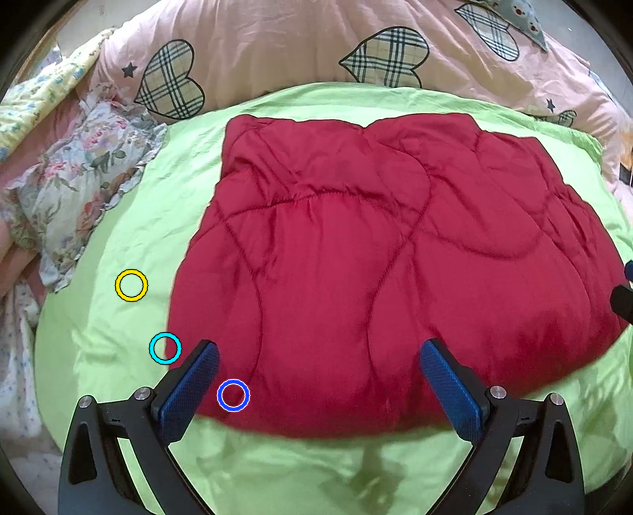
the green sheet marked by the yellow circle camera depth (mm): 296
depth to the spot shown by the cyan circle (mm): 156
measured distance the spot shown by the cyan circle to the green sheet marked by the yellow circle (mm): 221
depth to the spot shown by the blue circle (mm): 139
